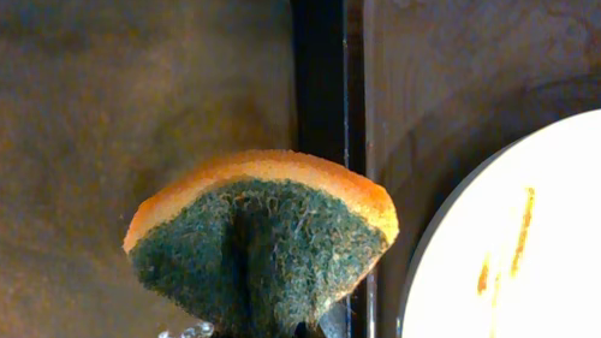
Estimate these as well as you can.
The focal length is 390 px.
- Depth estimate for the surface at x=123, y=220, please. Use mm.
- about 153 mm
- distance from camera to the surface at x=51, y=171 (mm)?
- about 145 mm
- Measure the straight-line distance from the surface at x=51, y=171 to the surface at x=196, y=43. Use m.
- about 0.075 m
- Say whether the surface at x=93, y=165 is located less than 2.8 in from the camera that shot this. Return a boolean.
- false
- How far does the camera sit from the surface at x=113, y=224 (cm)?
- about 15.2 cm
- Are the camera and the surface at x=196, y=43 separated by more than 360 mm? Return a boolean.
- false
